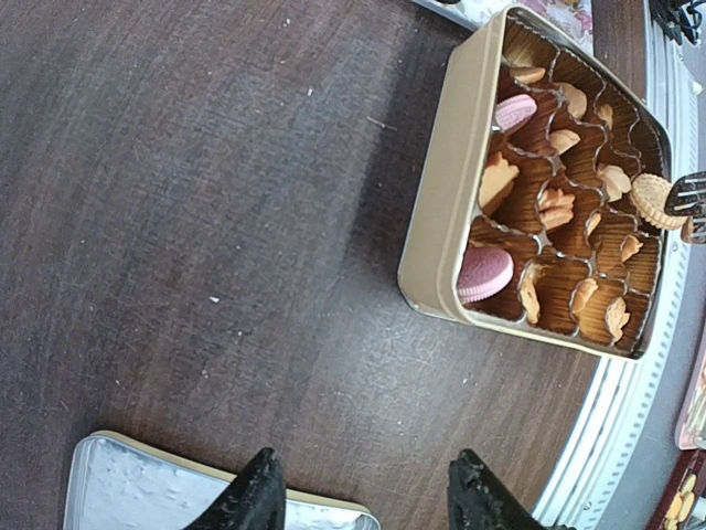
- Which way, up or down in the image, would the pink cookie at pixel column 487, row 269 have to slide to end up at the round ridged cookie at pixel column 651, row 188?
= up
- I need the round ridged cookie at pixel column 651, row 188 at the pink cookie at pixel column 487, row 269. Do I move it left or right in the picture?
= left
